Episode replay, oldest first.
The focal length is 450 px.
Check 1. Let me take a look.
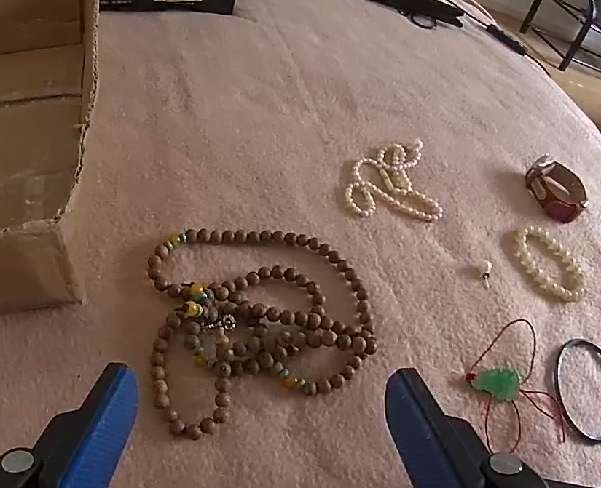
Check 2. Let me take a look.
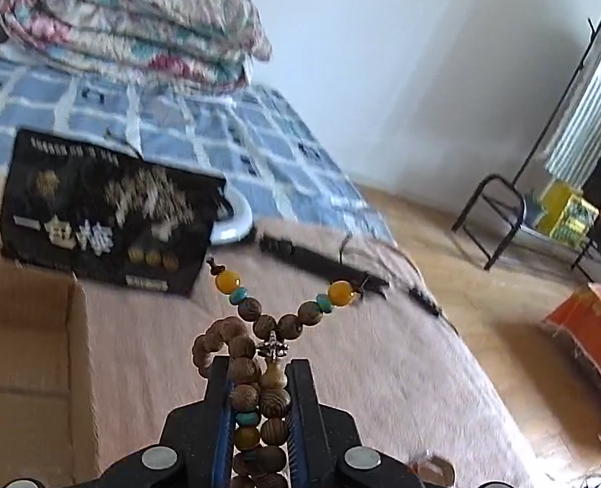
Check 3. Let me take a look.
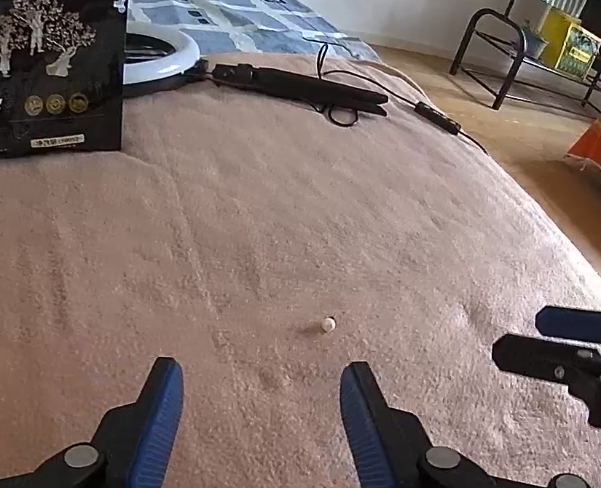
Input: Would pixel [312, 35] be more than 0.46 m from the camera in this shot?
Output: yes
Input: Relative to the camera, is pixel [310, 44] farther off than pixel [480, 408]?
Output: yes
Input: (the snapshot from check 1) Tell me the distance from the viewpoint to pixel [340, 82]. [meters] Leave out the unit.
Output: 0.353
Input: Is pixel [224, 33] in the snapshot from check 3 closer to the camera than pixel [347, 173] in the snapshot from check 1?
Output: no
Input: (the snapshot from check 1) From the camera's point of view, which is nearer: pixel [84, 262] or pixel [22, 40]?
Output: pixel [84, 262]
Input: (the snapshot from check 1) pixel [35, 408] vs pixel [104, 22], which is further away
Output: pixel [104, 22]
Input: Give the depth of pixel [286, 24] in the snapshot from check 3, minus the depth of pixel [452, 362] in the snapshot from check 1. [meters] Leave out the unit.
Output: 0.587
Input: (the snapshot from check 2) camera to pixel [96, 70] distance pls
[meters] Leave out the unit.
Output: 1.014
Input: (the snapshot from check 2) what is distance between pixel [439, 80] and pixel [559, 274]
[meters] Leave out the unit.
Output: 1.503
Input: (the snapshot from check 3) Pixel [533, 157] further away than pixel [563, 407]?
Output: yes
